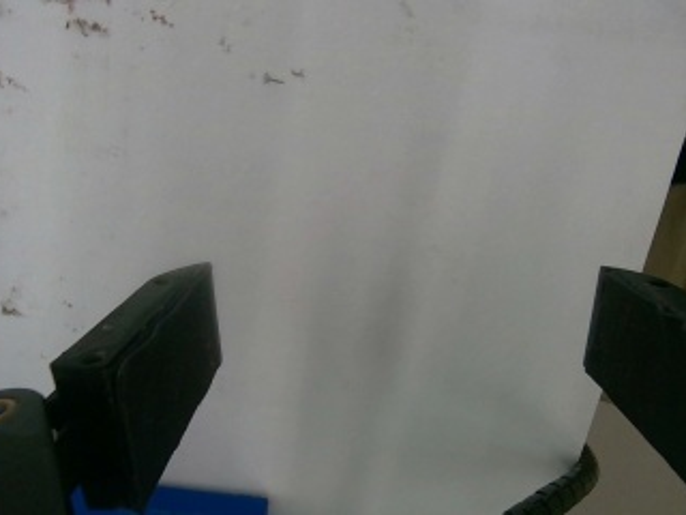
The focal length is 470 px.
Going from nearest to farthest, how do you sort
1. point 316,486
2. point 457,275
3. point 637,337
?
point 637,337 < point 457,275 < point 316,486

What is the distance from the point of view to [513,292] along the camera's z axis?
19.2 centimetres

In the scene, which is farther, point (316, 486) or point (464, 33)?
point (316, 486)

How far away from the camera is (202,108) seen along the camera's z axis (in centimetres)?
17.6

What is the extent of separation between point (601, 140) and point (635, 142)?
0.014 metres

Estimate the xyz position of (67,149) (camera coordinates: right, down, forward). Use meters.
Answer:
(-0.106, -0.042, 0.180)

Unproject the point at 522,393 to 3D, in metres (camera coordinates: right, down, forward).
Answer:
(0.079, 0.060, 0.202)

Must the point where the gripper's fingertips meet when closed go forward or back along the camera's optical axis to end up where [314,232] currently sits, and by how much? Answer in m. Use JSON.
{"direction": "forward", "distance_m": 0.075}

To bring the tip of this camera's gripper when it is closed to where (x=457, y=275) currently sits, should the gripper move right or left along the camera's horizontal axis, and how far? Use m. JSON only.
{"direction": "right", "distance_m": 0.034}

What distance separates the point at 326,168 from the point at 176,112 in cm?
6.0

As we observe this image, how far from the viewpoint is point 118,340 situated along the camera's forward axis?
6.9 centimetres

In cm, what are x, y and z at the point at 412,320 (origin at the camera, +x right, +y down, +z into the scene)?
(2.9, 2.7, 19.5)

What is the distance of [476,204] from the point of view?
184 mm

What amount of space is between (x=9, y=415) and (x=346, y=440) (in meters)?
0.166

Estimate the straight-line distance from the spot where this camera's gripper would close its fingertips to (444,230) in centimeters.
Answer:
8.1

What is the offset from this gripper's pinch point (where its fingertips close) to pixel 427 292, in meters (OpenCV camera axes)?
(0.022, 0.008, 0.080)

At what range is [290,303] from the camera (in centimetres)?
19.4

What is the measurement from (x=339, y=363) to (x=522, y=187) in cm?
10.4

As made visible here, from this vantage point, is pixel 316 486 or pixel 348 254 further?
pixel 316 486

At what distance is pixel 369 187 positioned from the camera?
183mm

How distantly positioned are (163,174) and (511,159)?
13.6 cm

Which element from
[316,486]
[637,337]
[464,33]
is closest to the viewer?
[637,337]

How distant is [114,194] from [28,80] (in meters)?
0.050

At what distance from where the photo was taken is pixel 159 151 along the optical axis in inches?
7.09

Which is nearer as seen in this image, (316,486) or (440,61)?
(440,61)

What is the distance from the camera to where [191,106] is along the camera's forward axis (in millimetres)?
176

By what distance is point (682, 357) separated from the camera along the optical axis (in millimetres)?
70
